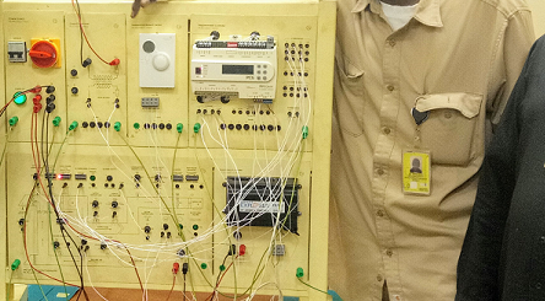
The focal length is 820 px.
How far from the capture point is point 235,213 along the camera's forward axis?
6.59ft

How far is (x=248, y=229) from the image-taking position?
6.66ft

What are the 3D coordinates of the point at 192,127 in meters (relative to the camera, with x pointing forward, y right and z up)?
(2.00, -0.20, 0.06)

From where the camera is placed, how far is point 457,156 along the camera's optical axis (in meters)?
2.11

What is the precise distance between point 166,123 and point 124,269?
382 millimetres

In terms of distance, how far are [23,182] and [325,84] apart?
786 millimetres

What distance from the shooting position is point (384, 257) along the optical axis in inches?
84.6

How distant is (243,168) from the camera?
6.60 feet

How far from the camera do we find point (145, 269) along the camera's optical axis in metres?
2.04

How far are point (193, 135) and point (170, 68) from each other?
6.9 inches

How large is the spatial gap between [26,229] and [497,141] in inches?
45.6

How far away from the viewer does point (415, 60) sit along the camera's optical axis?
209 centimetres

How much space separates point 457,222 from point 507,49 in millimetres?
444

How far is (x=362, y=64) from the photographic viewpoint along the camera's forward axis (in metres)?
2.13

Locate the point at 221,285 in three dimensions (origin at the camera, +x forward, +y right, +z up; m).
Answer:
(2.06, -0.13, -0.33)

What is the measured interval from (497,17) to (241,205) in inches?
30.6

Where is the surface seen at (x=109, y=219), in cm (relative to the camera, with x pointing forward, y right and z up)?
(202, -40, -17)

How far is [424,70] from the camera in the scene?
82.6 inches
